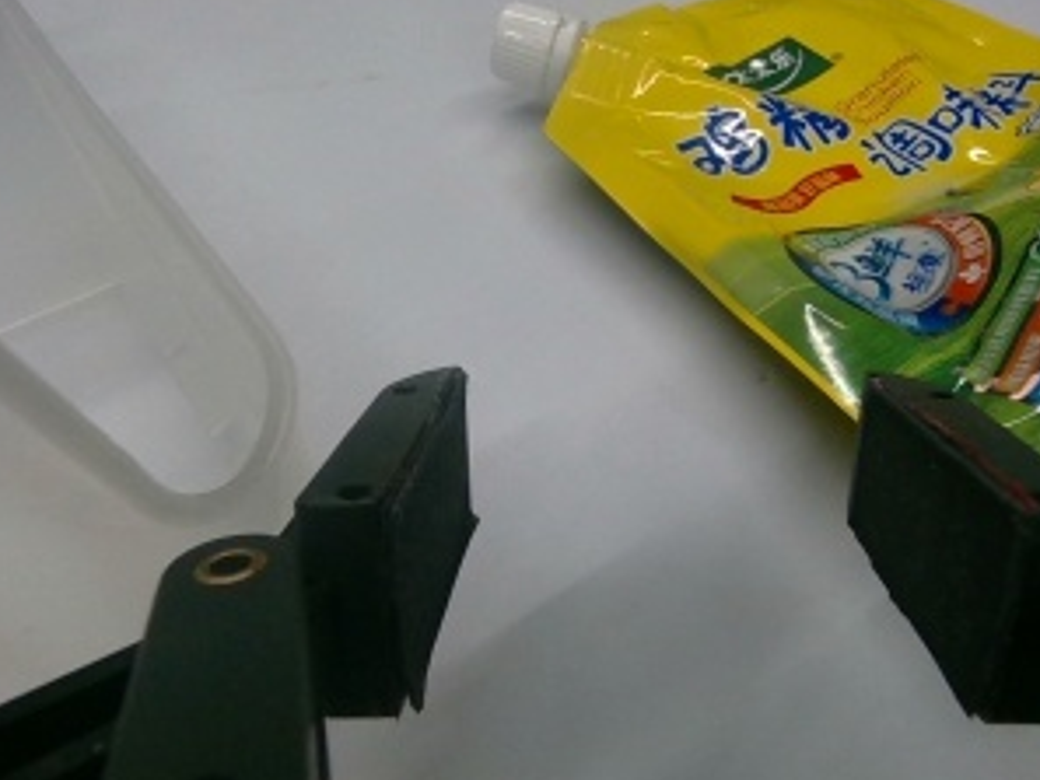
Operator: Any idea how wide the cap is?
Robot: 0.020 m
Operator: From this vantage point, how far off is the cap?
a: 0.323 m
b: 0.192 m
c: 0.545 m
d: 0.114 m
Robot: b
